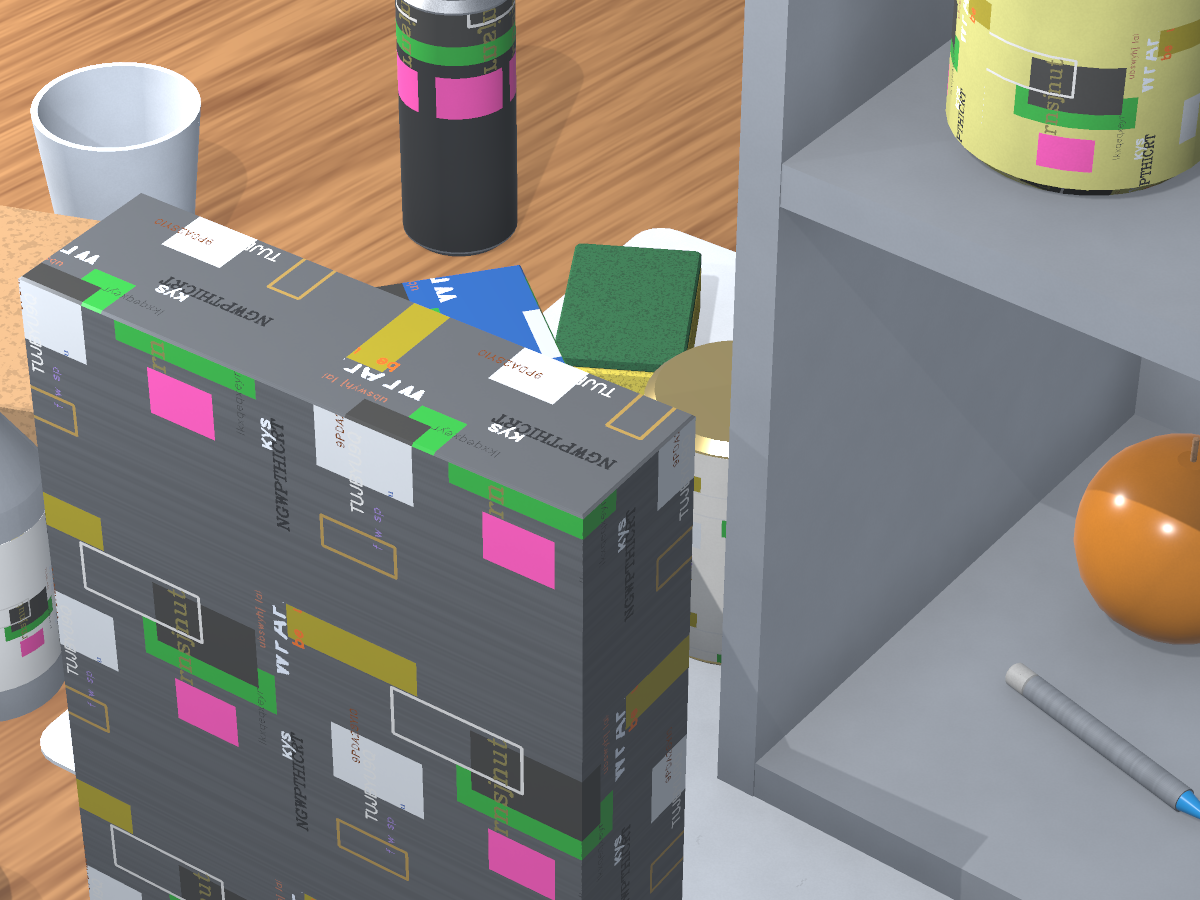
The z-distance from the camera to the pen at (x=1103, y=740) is 1.29 metres.
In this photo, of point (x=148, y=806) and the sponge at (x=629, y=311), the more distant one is the sponge at (x=629, y=311).
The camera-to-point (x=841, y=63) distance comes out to 1.14 metres.
